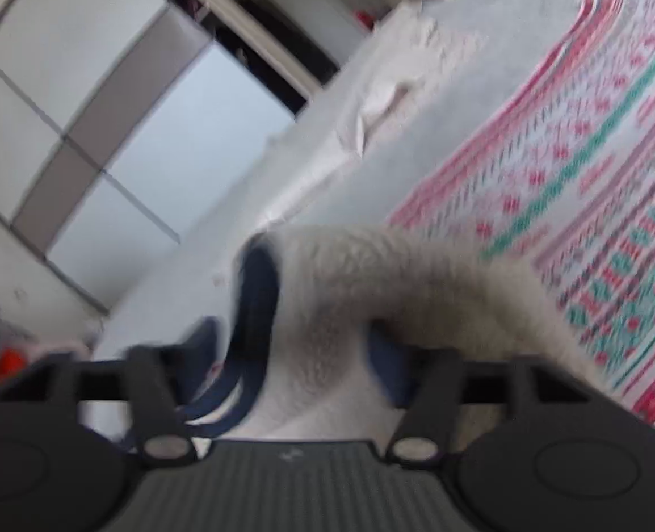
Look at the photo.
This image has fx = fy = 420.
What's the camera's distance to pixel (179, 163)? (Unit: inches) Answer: 74.1 in.
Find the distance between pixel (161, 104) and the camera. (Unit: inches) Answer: 68.5 in.
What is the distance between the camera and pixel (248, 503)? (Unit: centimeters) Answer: 4.8 cm.
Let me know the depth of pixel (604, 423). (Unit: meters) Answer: 0.059 m.
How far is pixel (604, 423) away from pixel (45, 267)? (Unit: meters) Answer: 2.619 m.
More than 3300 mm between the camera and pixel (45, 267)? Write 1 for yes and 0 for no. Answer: 0
